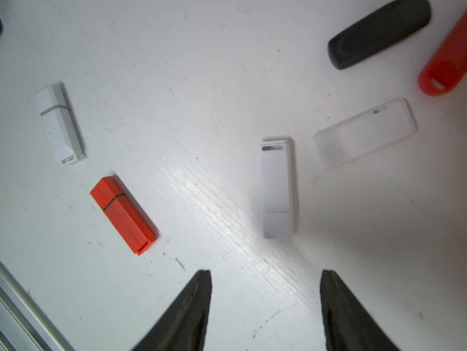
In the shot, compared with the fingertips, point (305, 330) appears lower.
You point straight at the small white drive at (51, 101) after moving 14.8 cm to the left and 5.8 cm up.
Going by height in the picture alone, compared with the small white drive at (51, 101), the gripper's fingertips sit lower.
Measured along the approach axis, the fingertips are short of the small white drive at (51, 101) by 8.5 cm.
